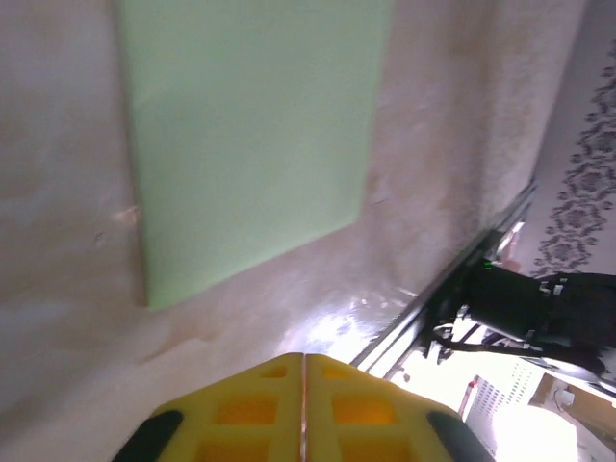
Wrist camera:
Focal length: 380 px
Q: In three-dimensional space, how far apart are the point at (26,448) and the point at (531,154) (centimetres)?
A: Just about 55.6 centimetres.
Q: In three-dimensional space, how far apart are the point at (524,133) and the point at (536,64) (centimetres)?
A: Just about 7.7 centimetres.
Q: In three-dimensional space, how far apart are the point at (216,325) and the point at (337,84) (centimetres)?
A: Just about 8.8 centimetres.
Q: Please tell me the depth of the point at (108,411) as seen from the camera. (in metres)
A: Looks like 0.096 metres.
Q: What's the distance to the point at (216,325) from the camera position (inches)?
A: It's about 4.7 inches away.
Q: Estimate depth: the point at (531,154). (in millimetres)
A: Looks like 482 millimetres.
